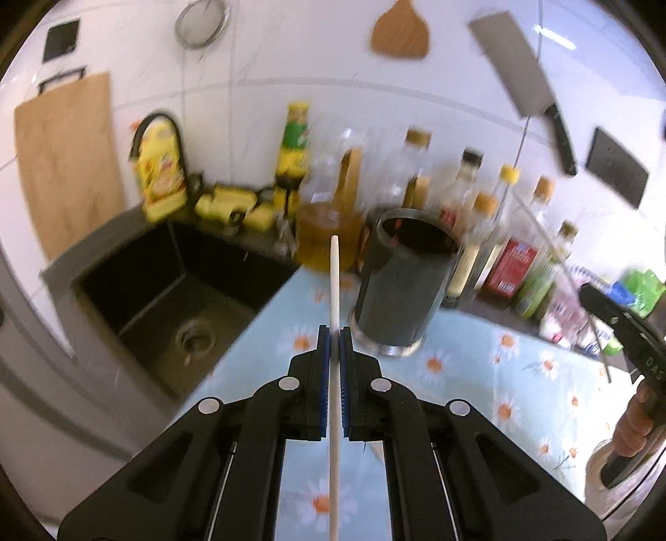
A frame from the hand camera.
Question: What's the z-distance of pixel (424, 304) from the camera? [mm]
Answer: 268 mm

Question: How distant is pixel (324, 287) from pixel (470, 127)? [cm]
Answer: 36.7 cm

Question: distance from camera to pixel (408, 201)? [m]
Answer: 0.323 m

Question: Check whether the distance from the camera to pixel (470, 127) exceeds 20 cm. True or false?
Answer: true

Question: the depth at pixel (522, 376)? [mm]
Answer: 301 mm

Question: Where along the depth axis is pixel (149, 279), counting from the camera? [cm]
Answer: 54.5 cm

